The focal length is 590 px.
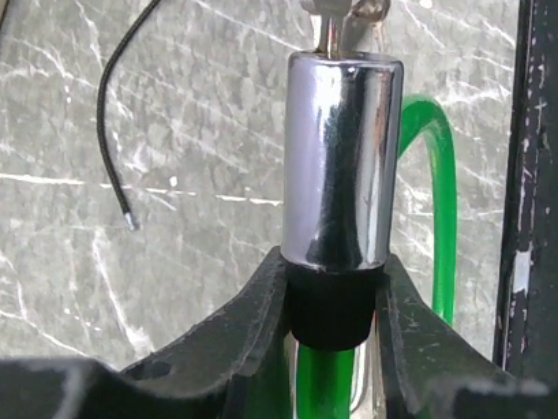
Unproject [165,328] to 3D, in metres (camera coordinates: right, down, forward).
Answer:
(-0.082, 0.088, 0.459)

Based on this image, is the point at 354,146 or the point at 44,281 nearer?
the point at 354,146

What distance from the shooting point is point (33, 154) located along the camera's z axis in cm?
51.8

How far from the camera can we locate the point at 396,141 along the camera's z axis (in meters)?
0.109

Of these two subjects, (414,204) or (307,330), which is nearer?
(307,330)

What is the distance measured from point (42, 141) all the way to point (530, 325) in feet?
1.349

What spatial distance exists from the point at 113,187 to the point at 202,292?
0.114m

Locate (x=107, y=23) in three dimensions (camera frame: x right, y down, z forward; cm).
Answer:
(-14.4, -15.9, 52.4)

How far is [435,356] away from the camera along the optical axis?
0.080 metres

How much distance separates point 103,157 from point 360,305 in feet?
1.374

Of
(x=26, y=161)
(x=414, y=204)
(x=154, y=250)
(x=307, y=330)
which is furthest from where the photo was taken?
(x=26, y=161)

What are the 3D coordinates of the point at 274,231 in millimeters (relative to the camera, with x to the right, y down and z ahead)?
(-1, 16, 451)

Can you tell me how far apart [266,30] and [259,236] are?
169mm

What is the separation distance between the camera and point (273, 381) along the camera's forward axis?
0.233 ft

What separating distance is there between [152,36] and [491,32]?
0.917 feet

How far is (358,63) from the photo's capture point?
10.0cm

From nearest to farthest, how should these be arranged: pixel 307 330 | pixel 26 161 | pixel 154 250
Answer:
pixel 307 330 < pixel 154 250 < pixel 26 161

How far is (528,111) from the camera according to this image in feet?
1.362

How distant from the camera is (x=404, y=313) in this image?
0.098m

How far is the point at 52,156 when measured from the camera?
0.513 m

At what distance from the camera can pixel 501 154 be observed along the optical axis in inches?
16.36

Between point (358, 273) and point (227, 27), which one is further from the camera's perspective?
point (227, 27)

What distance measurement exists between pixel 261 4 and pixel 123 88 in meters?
0.133
